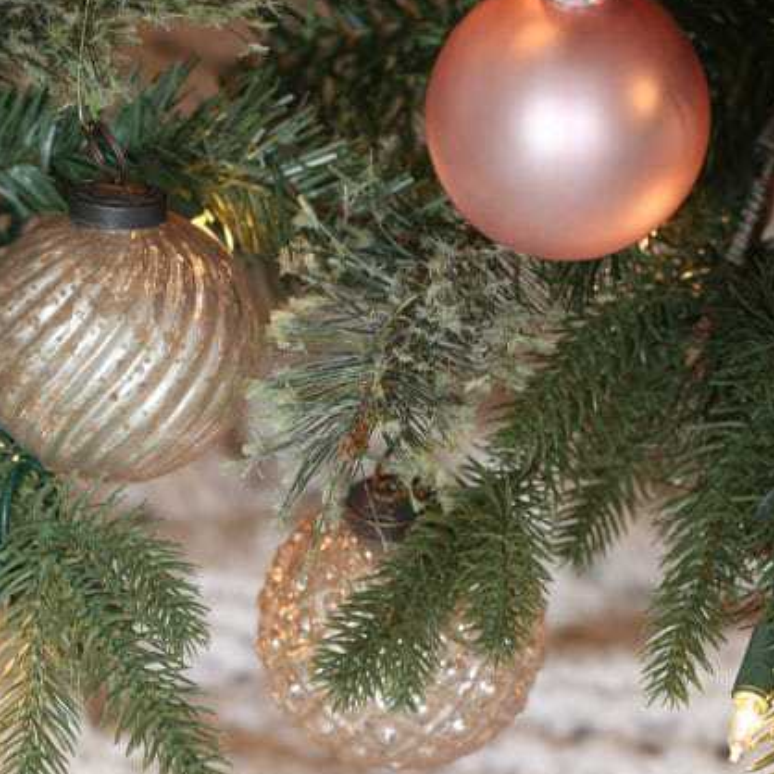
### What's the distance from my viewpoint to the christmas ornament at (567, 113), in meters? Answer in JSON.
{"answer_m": 0.75}

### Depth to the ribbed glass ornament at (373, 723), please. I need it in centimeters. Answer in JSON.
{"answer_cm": 90}

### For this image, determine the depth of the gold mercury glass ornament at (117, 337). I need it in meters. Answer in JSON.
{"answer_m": 0.84}

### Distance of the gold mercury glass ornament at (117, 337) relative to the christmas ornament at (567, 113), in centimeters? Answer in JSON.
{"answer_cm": 14}

